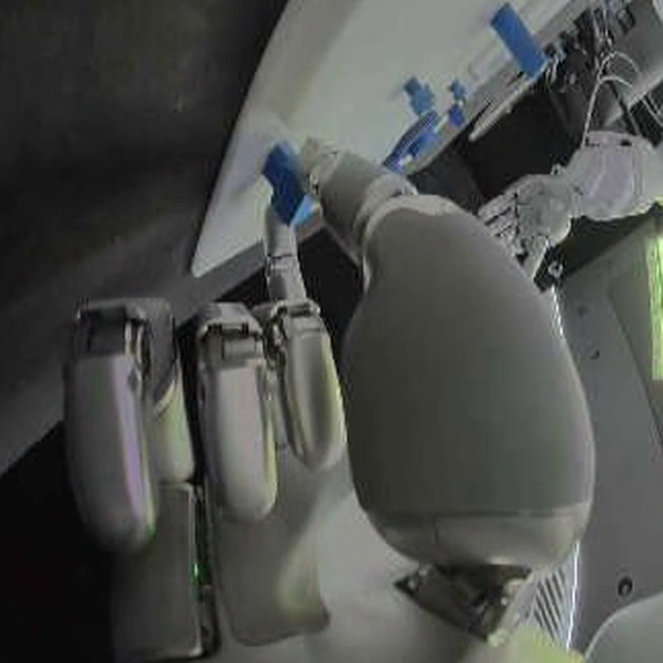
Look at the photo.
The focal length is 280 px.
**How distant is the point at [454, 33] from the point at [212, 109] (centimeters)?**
11.5 cm.

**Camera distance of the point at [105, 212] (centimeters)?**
7.1 cm.

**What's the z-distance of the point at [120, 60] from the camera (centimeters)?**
3.8 cm.

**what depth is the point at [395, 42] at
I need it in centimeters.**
7.2 cm.

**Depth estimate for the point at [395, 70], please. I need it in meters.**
0.093 m.

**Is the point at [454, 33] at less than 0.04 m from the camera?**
No.

